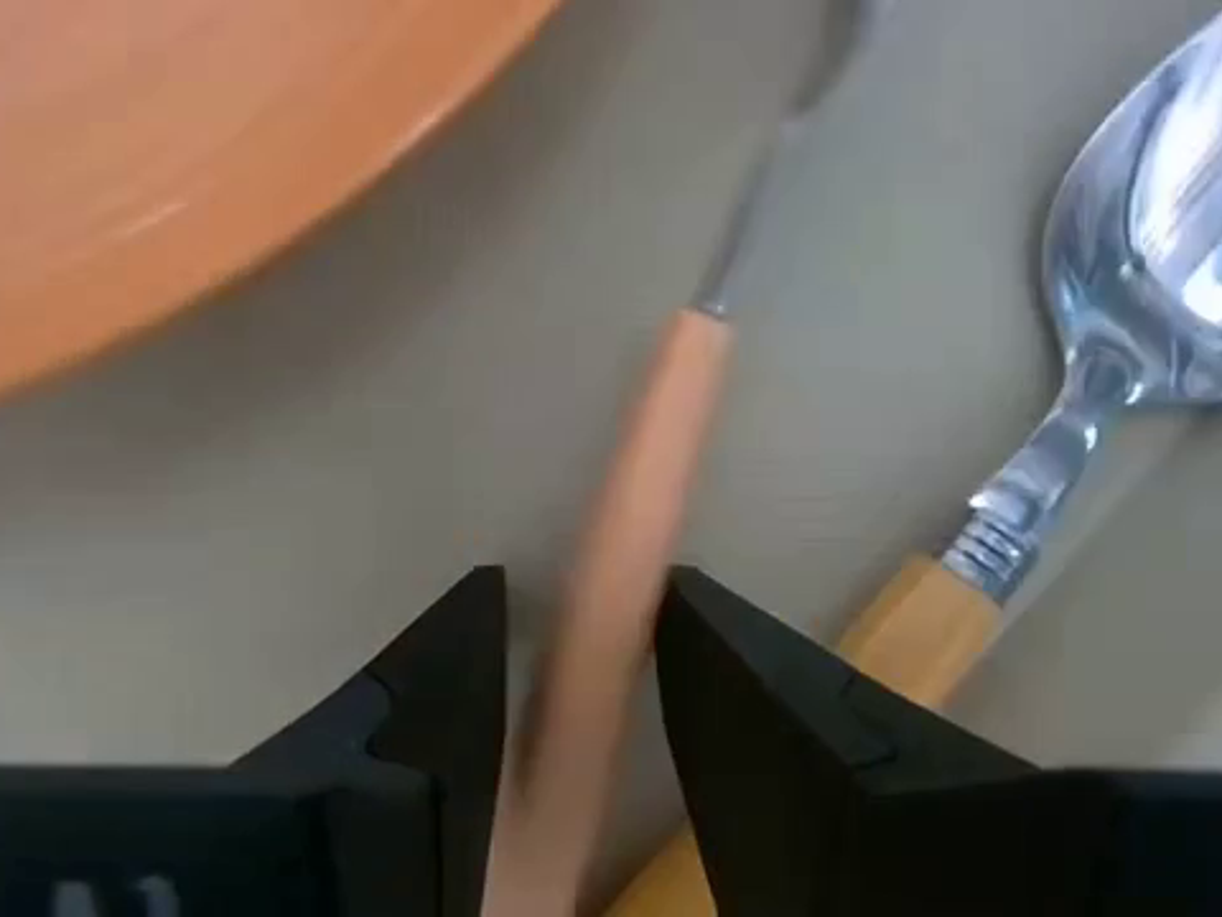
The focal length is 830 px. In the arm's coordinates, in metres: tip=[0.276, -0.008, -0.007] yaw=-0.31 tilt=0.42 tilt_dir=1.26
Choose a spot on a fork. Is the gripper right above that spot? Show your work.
Fork: pixel (660, 436)
Going straight down, the gripper lands at: (579, 606)
Error right in the image ~ 0.010 m
Error up in the image ~ 0.022 m
Image right, in the arm's axes = (cos(yaw), sin(yaw)) = (cos(-0.31), sin(-0.31)) = (0.952, -0.305)
Image up, in the arm's axes = (-sin(yaw), cos(yaw)) = (0.305, 0.952)
Move = error right * image right + error up * image up = 0.010 * (0.952, -0.305) + 0.022 * (0.305, 0.952) = (0.016, 0.018) m
Goal = tip + move = (0.276, -0.008) + (0.016, 0.018) = (0.292, 0.010) m
Distance to move = sqrt(0.016**2 + 0.018**2) = 0.024 m
Lined up (within 0.02 m)? 0.024 >= 0.02, so no
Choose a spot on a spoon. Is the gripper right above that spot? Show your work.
Spoon: pixel (1182, 207)
Going straight down, the gripper lands at: (579, 606)
Error right in the image ~ 0.079 m
Error up in the image ~ 0.052 m
Image right, in the arm's axes = (cos(yaw), sin(yaw)) = (cos(-0.31), sin(-0.31)) = (0.952, -0.305)
Image up, in the arm's axes = (-sin(yaw), cos(yaw)) = (0.305, 0.952)
Move = error right * image right + error up * image up = 0.079 * (0.952, -0.305) + 0.052 * (0.305, 0.952) = (0.091, 0.025) m
Goal = tip + move = (0.276, -0.008) + (0.091, 0.025) = (0.367, 0.017) m
Distance to move = sqrt(0.091**2 + 0.025**2) = 0.094 m
Lined up (within 0.02 m)? 0.094 >= 0.02, so no
